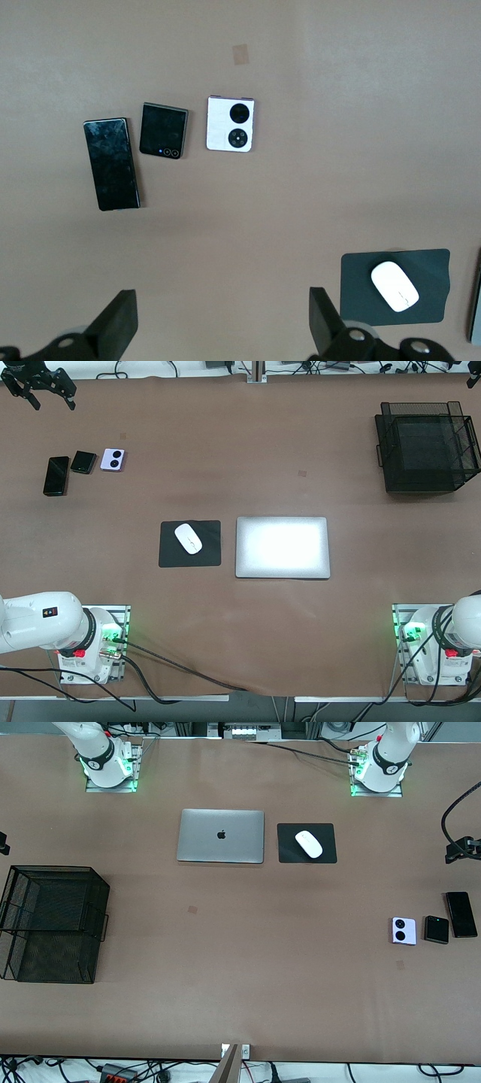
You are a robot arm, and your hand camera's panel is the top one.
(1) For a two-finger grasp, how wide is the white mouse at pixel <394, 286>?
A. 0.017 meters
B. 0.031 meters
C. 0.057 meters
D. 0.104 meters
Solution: C.
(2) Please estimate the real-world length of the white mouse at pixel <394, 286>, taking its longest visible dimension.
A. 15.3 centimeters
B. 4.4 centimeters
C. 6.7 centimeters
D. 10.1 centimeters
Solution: D.
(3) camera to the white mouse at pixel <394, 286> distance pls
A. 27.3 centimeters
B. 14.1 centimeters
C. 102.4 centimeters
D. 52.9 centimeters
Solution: D.
